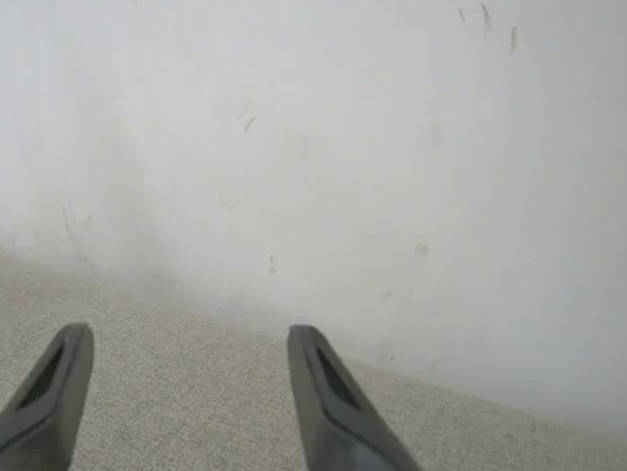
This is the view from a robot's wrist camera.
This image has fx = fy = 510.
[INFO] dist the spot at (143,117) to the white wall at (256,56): 13.0 cm
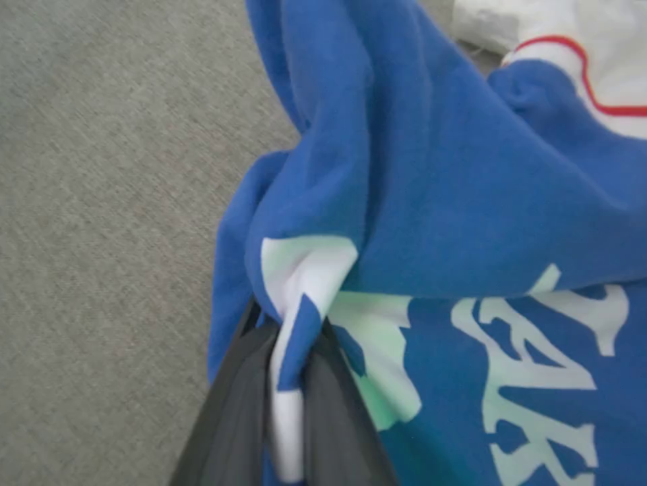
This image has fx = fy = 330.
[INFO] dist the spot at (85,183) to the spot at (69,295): 4.4 cm
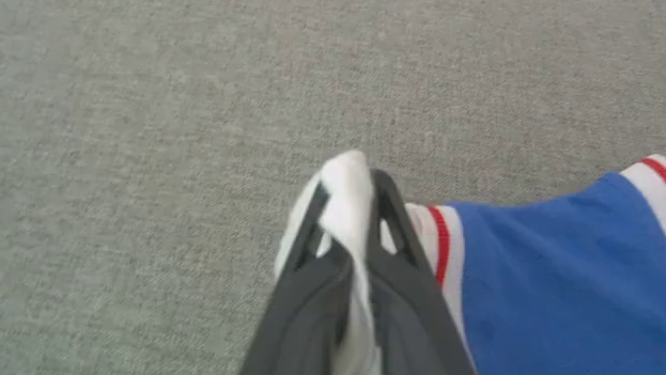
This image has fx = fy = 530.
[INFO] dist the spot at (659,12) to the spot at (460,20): 11.6 cm
